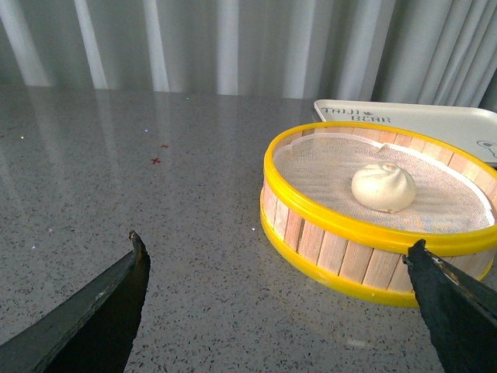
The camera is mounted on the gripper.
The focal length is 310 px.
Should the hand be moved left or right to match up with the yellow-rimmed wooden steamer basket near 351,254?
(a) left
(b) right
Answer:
(b)
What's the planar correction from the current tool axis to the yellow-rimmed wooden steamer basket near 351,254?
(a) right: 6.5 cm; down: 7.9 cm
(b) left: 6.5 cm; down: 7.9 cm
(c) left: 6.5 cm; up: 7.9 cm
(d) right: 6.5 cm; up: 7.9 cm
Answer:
(a)
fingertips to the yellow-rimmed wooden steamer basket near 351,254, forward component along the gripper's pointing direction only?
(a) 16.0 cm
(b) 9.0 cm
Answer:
(b)
